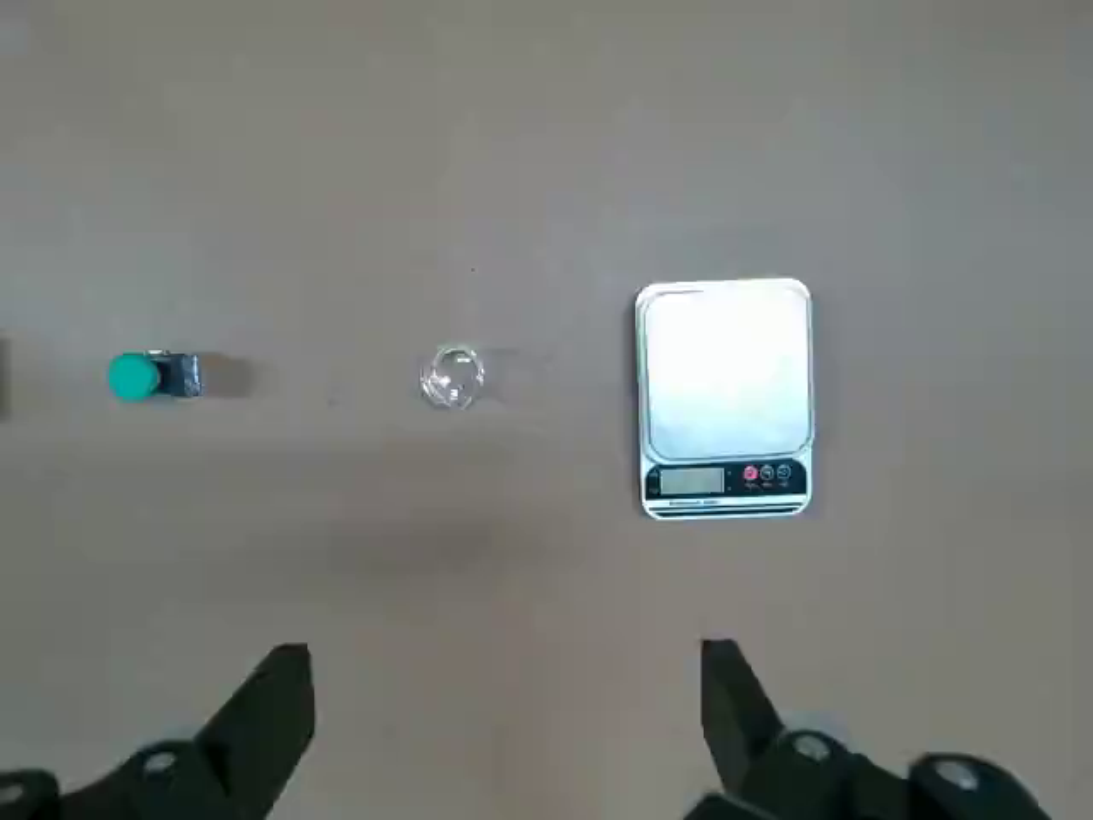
> I'm wondering how far the scale @ 723,345 is from the round green button @ 134,374.
47.0 cm
> What's the end-to-end length of the scale?
19.9 cm
> The round green button less wide than 2.7 cm? Yes or no?
No
> What does the scale measure across?
14.2 cm
> The round green button — depth?
51.5 cm
